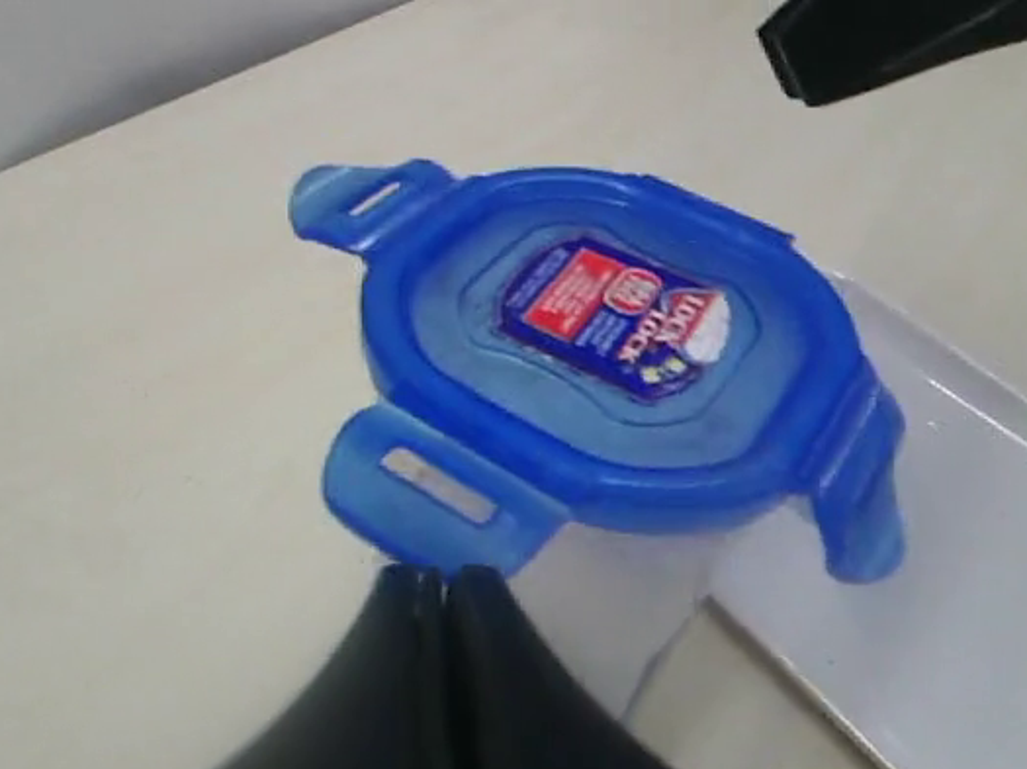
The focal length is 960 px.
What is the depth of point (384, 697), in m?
0.086
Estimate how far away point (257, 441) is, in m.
0.363
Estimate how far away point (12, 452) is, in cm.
35.3
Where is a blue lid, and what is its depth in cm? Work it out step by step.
Location: (603, 351)
Opposite edges: (371, 364), (875, 376)
Apparent size = sqrt((875 - 371)**2 + (376 - 364)**2) = 504 px
True size ~ 7.9 cm
Depth = focal length * true size / apparent size = 960 * 7.9 / 504 = 15.0 cm
